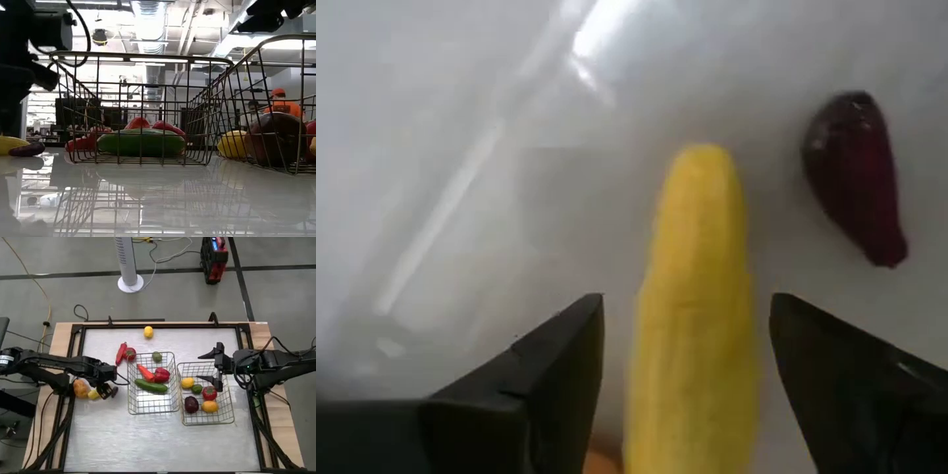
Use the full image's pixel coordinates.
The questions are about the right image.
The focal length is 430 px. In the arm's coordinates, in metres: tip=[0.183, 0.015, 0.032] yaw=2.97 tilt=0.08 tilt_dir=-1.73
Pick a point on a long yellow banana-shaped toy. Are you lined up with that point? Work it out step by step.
Long yellow banana-shaped toy: pixel (693, 303)
Going straight down, the gripper lands at: (684, 300)
Error right in the picture ≈ 0.002 m
Error up in the picture ≈ -0.002 m
Picture right, in the arm's axes = (cos(yaw), sin(yaw)) = (cos(2.97), sin(2.97)) = (-0.985, 0.171)
Picture up, in the arm's axes = (-sin(yaw), cos(yaw)) = (-0.171, -0.985)
Move = error right * picture right + error up * picture up = 0.002 * (-0.985, 0.171) + (-0.002) * (-0.171, -0.985) = (-0.002, 0.002) m
New position = tip + move = (0.183, 0.015) + (-0.002, 0.002) = (0.181, 0.017) m
Length of the move = sqrt((-0.002)^2 + 0.002^2) = 0.003 m
Lined up (within 0.02 m)? 0.003 < 0.02, so yes
